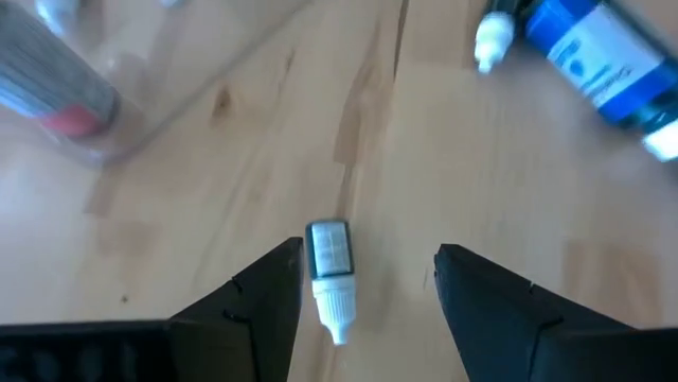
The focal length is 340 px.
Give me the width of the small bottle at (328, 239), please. Roughly 1.7 cm.
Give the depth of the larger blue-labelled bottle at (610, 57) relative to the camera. Looks like 14.9 cm.
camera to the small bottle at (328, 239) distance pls I'd estimate 13.7 cm.
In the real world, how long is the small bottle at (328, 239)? I'd put the small bottle at (328, 239) at 4.8 cm.
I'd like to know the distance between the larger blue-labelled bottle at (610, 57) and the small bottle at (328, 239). roughly 14.6 cm
